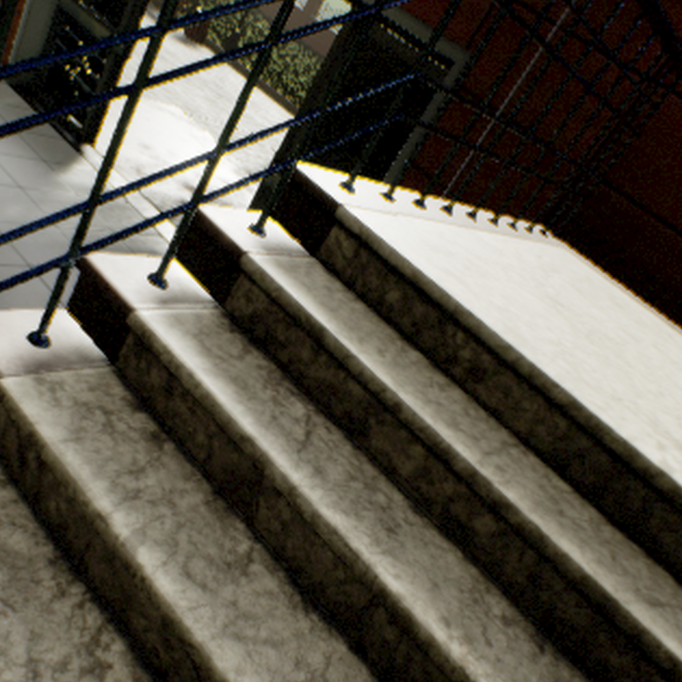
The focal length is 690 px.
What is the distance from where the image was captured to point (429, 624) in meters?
1.26

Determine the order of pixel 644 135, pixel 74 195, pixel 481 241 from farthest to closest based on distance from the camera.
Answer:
pixel 74 195 > pixel 644 135 > pixel 481 241

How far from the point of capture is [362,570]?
51.3 inches

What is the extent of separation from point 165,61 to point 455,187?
11.9 m

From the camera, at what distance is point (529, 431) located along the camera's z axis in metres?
1.75

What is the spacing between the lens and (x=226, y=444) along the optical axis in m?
1.51

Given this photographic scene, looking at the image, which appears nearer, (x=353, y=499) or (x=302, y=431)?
(x=353, y=499)

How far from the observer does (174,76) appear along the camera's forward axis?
1422mm

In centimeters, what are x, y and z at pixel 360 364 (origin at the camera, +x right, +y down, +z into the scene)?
(4, 6, 163)

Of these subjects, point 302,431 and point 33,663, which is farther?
point 302,431

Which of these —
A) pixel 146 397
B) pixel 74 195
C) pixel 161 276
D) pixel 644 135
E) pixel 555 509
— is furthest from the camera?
pixel 74 195

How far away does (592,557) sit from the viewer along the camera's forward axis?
56.8 inches

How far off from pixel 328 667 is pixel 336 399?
2.11ft

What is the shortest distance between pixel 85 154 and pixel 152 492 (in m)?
5.57

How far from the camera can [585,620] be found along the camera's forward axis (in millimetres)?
1404

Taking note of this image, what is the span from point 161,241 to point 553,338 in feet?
13.8

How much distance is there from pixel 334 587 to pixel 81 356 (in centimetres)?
83

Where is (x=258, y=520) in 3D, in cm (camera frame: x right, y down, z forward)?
(-18, 40, 147)

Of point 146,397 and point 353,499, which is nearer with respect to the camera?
point 353,499

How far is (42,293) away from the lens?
407 cm

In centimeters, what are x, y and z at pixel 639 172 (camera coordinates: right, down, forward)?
(153, -84, 384)

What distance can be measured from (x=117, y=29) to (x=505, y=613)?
6216mm

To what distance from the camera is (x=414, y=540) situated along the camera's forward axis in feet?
4.79
